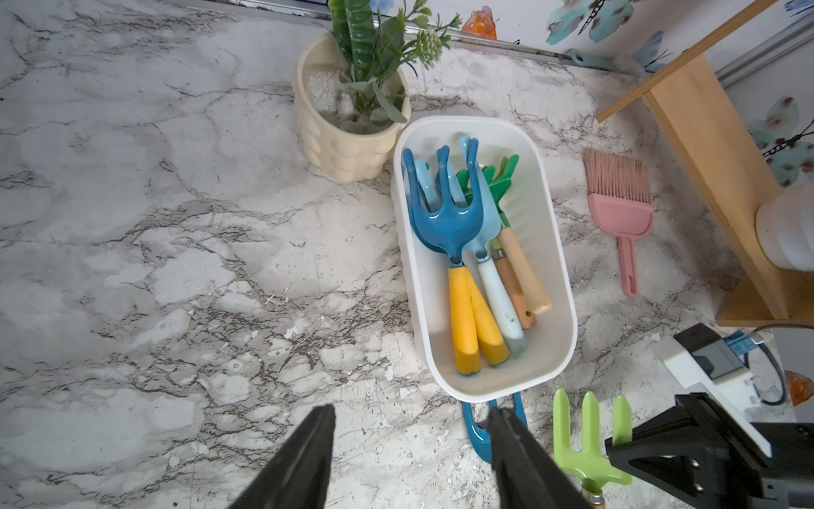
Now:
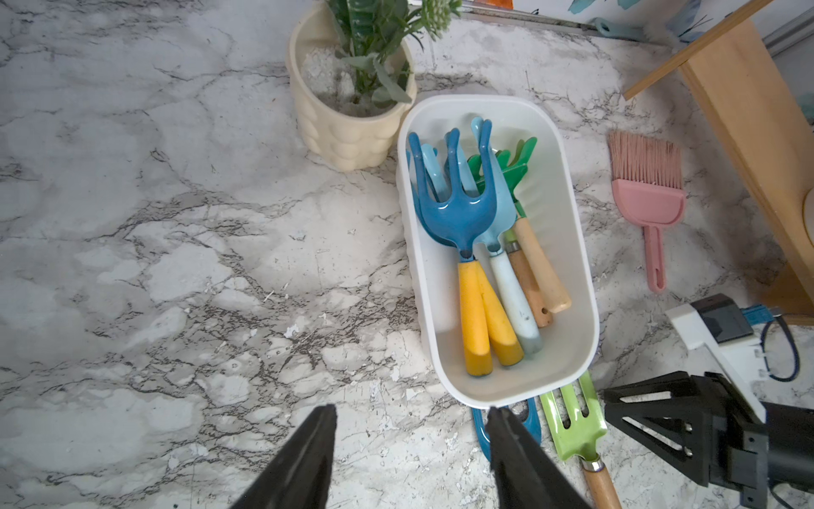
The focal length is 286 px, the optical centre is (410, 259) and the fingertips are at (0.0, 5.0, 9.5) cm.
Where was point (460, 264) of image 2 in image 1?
[450, 269]
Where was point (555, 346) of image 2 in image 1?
[538, 346]
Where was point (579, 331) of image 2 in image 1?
[560, 332]
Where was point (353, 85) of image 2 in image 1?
[353, 105]
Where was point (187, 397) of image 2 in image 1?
[189, 396]
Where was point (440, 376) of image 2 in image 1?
[433, 373]
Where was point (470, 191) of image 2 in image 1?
[459, 203]
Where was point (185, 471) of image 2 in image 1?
[186, 469]
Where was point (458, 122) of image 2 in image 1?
[448, 140]
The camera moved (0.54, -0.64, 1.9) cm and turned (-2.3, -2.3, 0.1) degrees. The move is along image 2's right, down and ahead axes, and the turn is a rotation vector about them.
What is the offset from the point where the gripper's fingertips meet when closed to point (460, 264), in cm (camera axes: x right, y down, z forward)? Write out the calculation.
Match in image 1: (450, 269)
Lens distortion: small
Without the rotation = (450, 269) rotated by (2.3, 2.3, -0.1) degrees = (462, 257)
Disparity in y = 257 - 264 = -7 px, too small to triangulate
Depth ≈ 27.0 cm
Right of the camera = (x - centre x) * depth / focal length = (460 - 410) * 27.0 / 286 = 4.7 cm
Down from the camera = (y - centre y) * depth / focal length = (264 - 259) * 27.0 / 286 = 0.5 cm
From the fingertips = (right, down, depth) - fingertips = (4.7, 0.5, 27.0) - (0.0, 5.0, 9.5) = (4.7, -4.5, 17.5) cm
Between the fingers? no
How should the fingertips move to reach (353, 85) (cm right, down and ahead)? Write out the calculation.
Match in image 1: (353, 105)
Lens distortion: small
Without the rotation = (353, 105) rotated by (2.3, 2.3, -0.1) degrees = (363, 91)
Disparity in x = 363 - 353 = 10 px
Pixels from centre = 363 - 410 = -47 px
Depth = (focal length * move right - pixels from centre * move ahead) / disparity = (286 * 0.54 - (-47) * 1.9) / 10 = (154.44 - (-89.3)) / 10 = 243.74 / 10 = 24.4 cm
Right of the camera ≈ -4.9 cm
Down from the camera ≈ -13.9 cm
From the fingertips = (right, down, depth) - fingertips = (-4.9, -13.9, 24.4) - (0.0, 5.0, 9.5) = (-4.9, -18.9, 14.9) cm
Between the fingers? no
